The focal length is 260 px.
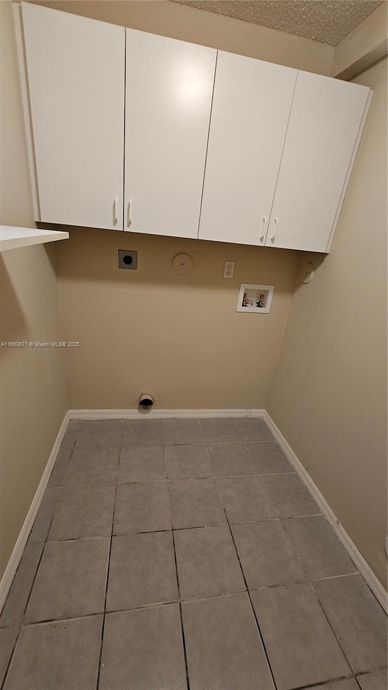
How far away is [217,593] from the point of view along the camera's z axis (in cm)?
113

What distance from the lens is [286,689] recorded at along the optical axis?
912mm

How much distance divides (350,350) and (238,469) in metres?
1.07

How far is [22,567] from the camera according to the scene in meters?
1.15

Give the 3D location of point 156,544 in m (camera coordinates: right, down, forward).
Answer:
(-0.19, 1.00, 1.29)

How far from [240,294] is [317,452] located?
3.84 feet

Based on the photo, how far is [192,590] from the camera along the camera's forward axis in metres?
1.13

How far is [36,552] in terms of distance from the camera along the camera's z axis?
120cm

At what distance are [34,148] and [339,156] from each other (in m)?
1.54

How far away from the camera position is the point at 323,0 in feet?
3.83

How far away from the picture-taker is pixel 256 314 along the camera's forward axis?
6.45ft

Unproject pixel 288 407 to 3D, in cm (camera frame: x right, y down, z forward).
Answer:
(74, 48, 198)

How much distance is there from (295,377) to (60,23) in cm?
219

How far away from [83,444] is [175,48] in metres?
2.24

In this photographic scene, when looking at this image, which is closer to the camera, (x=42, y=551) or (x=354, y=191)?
(x=42, y=551)

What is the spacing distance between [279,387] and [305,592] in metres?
1.25

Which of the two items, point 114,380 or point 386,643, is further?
point 114,380

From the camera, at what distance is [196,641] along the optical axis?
3.26 ft

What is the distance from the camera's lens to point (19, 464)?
1.17 meters

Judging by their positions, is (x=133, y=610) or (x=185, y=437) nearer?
(x=133, y=610)

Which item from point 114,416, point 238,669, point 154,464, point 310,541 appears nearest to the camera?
point 238,669

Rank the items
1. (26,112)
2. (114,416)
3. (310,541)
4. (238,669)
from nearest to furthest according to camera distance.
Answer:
(238,669), (26,112), (310,541), (114,416)

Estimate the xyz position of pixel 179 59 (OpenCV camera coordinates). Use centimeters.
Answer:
(-7, -127, 114)
